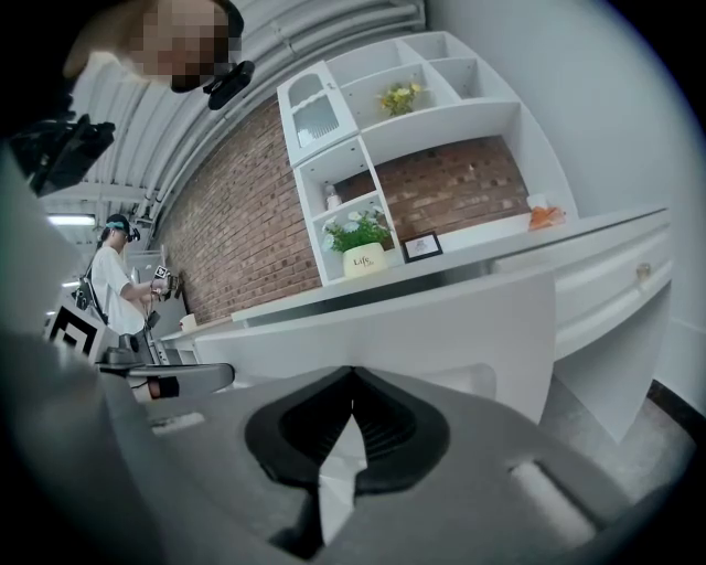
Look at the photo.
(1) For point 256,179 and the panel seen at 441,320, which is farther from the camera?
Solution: My answer is point 256,179.
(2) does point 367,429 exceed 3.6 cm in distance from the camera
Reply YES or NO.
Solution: YES
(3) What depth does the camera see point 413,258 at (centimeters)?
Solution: Its depth is about 66.7 cm.
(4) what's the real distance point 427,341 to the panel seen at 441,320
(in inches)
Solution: It's about 0.6 in.
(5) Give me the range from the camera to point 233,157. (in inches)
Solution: Looks like 42.1 in.
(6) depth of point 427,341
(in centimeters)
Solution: It's 9.7 cm away.
